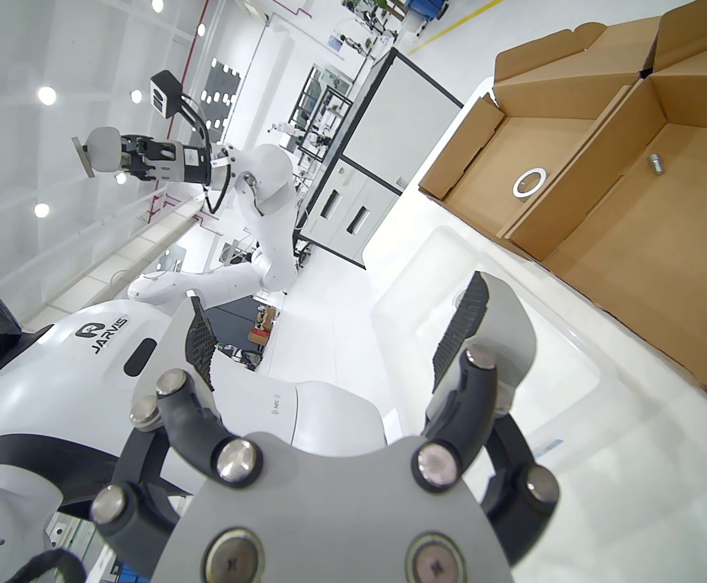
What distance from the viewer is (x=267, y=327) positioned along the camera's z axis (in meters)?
5.370

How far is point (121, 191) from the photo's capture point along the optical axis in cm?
519.8

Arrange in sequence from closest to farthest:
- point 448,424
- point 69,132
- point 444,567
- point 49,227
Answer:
1. point 444,567
2. point 448,424
3. point 69,132
4. point 49,227

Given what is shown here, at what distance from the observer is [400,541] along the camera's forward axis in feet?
0.157

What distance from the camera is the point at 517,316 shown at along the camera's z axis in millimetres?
79

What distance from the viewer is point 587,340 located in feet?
0.813

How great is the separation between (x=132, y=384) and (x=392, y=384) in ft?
1.138

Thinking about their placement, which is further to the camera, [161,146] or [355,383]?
[355,383]

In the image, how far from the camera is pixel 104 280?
5.247 metres

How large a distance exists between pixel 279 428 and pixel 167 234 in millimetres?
6783

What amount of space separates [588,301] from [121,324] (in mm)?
605

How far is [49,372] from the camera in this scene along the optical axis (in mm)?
312

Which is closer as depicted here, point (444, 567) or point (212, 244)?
point (444, 567)

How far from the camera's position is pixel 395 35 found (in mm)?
4157

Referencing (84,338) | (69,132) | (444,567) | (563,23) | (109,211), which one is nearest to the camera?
(444,567)

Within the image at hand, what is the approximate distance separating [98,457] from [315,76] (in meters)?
6.731

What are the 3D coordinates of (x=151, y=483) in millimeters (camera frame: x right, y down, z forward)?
(-48, 52, 65)

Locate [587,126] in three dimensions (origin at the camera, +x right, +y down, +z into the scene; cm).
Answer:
(35.0, -21.8, 33.3)

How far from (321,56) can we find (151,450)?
22.686 ft

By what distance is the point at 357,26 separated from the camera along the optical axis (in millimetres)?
4784

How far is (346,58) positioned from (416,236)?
6273mm

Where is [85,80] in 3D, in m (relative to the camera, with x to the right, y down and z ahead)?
(-3.632, -2.929, 3.528)
